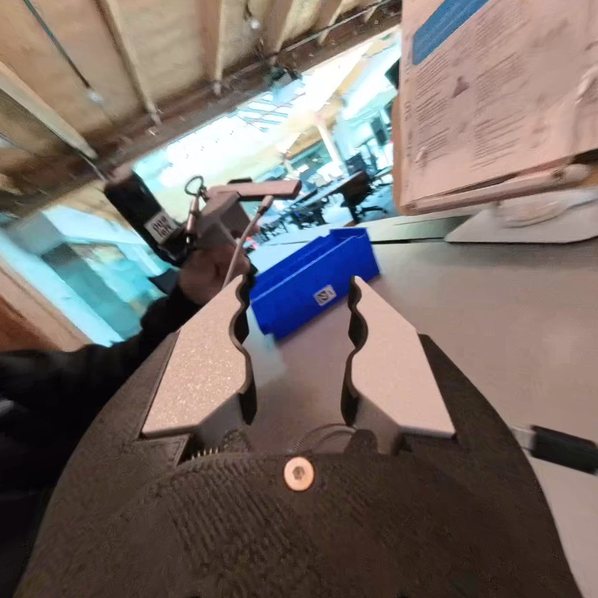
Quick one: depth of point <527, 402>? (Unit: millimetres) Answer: Roughly 199 mm.
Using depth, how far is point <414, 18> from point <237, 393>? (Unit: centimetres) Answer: They're about 63.3 cm apart.
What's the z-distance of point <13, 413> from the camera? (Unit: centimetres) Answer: 34.4 cm or so.
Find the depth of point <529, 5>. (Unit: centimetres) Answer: It's 28.0 cm away.
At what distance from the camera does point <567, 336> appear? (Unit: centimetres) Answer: 22.6 cm, roughly.
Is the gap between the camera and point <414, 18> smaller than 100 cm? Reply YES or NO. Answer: YES
